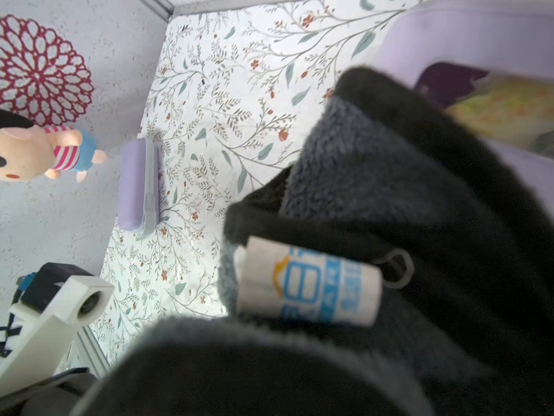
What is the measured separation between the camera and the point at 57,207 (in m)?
0.52

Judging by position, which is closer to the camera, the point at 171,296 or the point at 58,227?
the point at 171,296

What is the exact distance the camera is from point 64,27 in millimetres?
437

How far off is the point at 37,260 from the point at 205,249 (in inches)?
17.66

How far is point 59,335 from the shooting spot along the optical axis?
0.594 feet

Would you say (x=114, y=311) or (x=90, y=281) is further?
(x=114, y=311)

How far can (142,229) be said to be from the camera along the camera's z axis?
1.387 feet

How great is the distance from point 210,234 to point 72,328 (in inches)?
8.08

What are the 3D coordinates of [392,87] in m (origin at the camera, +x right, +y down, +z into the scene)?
(0.032, -0.031, 0.063)

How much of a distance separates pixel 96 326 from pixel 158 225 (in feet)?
1.04

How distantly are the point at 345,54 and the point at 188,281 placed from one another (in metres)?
0.39

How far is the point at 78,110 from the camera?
0.49 meters

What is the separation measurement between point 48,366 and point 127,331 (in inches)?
13.95

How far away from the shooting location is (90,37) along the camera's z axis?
0.47 metres

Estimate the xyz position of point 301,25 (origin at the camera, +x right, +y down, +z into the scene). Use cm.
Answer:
(3.4, -23.5, 31.7)

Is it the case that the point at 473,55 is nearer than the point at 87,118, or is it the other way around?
the point at 473,55

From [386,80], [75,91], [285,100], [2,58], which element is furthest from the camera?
[75,91]

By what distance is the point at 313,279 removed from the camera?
5.8 centimetres

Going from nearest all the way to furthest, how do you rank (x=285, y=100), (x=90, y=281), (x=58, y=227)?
1. (x=90, y=281)
2. (x=285, y=100)
3. (x=58, y=227)

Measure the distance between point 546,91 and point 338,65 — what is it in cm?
20.4

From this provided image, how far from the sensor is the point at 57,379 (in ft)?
0.59

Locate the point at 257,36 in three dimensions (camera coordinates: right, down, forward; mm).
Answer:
(-30, -249, 359)

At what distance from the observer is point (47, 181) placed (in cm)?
49.3
